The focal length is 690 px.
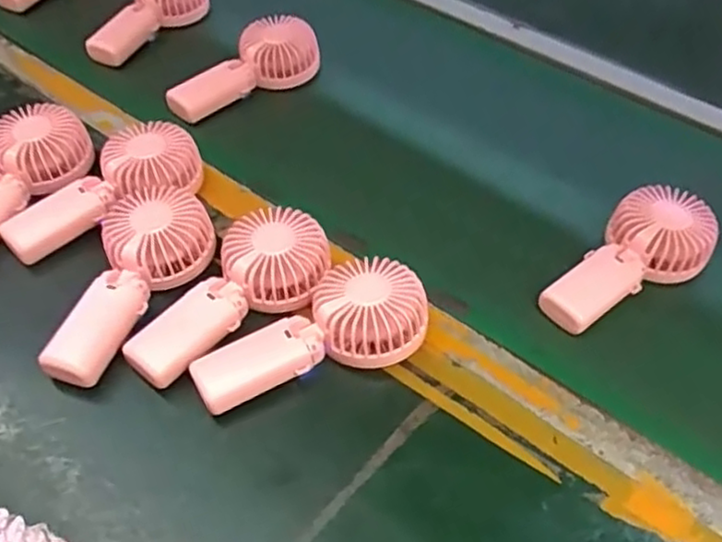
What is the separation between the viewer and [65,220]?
584 millimetres

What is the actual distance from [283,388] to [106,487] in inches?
5.50

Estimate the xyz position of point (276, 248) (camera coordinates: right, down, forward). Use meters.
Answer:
(-0.067, -0.017, 0.547)

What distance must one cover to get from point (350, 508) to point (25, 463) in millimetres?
223

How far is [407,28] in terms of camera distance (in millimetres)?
758

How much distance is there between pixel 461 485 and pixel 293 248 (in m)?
0.218

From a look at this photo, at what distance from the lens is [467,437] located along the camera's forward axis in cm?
49.0

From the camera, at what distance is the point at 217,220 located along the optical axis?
24.63 inches

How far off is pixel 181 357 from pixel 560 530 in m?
0.289

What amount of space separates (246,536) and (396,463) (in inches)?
4.42

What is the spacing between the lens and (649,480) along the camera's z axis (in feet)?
1.551

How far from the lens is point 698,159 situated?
73.7cm

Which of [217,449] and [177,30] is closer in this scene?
[217,449]

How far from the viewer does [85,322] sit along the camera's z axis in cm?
51.2

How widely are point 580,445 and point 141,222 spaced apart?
374mm

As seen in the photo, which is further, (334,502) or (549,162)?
(549,162)

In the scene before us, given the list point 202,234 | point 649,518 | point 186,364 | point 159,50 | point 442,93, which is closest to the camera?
point 649,518

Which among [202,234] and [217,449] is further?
[202,234]

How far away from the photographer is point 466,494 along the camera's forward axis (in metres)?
0.461

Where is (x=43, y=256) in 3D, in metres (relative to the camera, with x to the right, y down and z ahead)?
(-0.263, -0.012, 0.572)

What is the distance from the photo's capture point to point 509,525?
1.466 feet

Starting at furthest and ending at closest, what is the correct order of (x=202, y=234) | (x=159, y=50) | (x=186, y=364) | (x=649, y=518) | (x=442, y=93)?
(x=159, y=50) > (x=442, y=93) > (x=202, y=234) > (x=186, y=364) > (x=649, y=518)

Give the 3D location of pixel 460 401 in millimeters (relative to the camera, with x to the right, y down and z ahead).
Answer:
(75, 98, 515)
